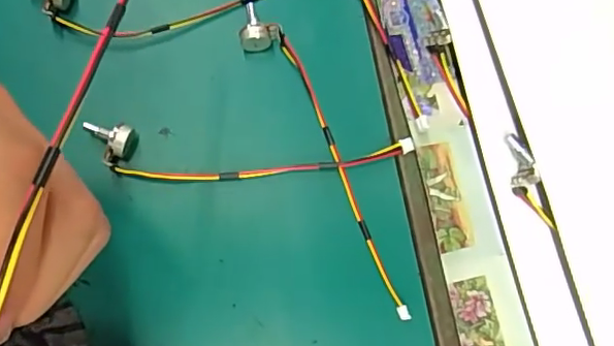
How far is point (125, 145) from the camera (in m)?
0.284
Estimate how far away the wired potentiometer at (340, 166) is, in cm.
29.3
